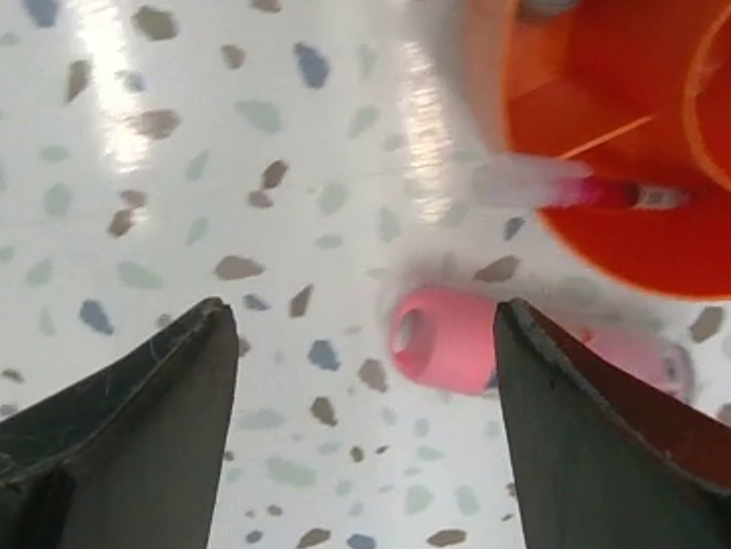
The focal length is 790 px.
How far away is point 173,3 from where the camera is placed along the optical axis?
287mm

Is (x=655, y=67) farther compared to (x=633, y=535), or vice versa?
(x=655, y=67)

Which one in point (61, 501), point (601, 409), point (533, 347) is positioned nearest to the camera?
point (61, 501)

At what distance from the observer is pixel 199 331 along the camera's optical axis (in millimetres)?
120

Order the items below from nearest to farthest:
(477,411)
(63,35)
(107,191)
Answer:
1. (63,35)
2. (107,191)
3. (477,411)

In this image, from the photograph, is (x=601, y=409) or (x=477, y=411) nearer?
(x=601, y=409)

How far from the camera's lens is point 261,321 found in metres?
0.357

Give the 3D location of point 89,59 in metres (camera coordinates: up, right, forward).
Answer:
(0.082, -0.105, 0.294)

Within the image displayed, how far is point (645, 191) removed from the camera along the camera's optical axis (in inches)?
10.47

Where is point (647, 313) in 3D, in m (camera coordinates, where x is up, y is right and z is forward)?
(-0.018, 0.134, 0.374)

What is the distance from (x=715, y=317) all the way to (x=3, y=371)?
0.332 metres

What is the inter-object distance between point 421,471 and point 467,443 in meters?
0.028

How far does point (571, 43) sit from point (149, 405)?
231 millimetres

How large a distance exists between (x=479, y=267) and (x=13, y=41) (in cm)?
21.1

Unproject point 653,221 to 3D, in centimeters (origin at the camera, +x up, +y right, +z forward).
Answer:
(1.9, 10.4, 28.2)

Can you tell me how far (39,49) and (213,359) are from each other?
21.7cm

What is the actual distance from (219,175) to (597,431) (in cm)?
25.8

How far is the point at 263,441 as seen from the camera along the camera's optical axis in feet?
1.276

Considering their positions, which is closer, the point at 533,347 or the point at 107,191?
the point at 533,347

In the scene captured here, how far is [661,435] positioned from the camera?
0.272 feet

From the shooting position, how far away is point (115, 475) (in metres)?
0.080

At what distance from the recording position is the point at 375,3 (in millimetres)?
294

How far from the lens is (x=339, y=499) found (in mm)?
412
